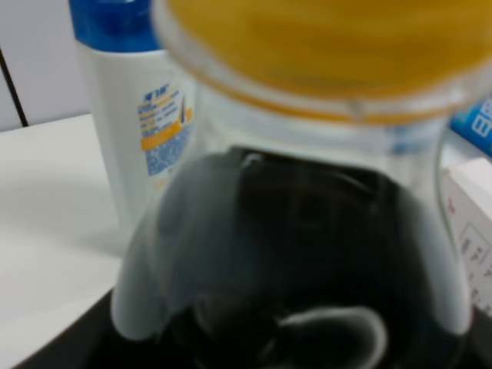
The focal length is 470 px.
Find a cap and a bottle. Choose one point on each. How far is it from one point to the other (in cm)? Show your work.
Cap: at (113, 26), depth ≈ 16.3 cm
Bottle: at (142, 98), depth ≈ 18.3 cm
Gap in the image plane ≈ 2.2 cm
Depth gap = 18.3 - 16.3 = 2.0 cm
Total distance = sqrt(gap in the image plane^2 + depth gap^2) = sqrt(2.2^2 + 2.0^2) = 3.0 cm
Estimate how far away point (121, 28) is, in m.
0.164
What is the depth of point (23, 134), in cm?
34.2
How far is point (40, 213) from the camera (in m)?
0.290
